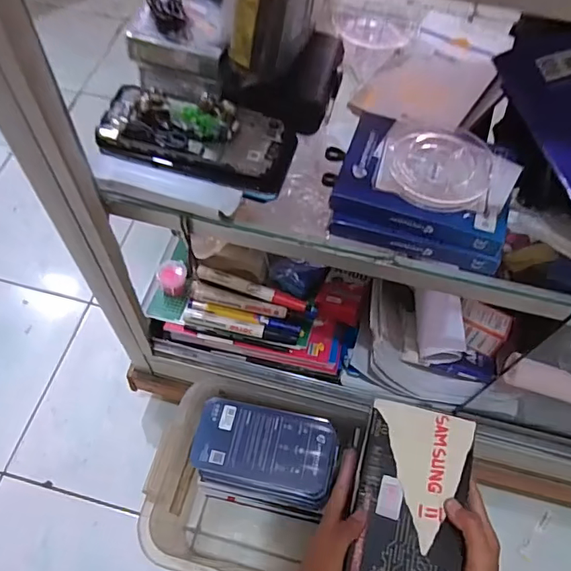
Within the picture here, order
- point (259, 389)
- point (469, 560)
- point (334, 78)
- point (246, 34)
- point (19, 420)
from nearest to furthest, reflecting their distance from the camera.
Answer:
point (469, 560), point (246, 34), point (334, 78), point (259, 389), point (19, 420)

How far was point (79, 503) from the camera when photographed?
2.155 feet

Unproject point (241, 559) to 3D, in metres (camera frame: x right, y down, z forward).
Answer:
(-0.061, 0.379, 0.643)

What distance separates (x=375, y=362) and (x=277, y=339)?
4.67 inches

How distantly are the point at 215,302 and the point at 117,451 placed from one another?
0.294 metres

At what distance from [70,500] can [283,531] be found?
30.3cm

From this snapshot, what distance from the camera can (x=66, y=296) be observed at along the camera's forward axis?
2.738ft

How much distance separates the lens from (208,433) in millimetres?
583

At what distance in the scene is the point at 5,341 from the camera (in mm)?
793

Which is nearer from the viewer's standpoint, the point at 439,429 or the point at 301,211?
the point at 439,429

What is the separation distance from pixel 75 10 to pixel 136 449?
1.314 meters

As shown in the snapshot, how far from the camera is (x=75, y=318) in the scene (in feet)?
2.676

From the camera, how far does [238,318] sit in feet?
1.986

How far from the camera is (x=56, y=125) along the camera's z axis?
1.076ft

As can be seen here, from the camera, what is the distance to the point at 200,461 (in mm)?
568

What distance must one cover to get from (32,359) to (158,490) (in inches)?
15.01

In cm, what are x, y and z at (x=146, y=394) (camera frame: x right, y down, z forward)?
(-21.8, 17.3, 75.0)

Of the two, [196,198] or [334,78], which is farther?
[334,78]

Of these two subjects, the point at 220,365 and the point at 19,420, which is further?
the point at 19,420

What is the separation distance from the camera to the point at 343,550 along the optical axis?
0.379 meters

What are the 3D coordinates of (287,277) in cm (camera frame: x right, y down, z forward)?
(0.2, -0.7, 59.8)

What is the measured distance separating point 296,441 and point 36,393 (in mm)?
439

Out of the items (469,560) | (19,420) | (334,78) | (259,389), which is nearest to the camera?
(469,560)
